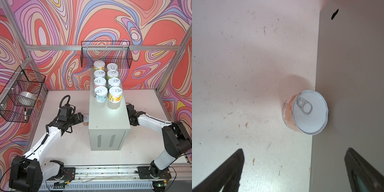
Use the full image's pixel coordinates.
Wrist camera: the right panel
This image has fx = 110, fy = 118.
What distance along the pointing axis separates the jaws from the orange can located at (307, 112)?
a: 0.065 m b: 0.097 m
b
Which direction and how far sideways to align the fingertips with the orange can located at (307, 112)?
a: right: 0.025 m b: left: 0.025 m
a
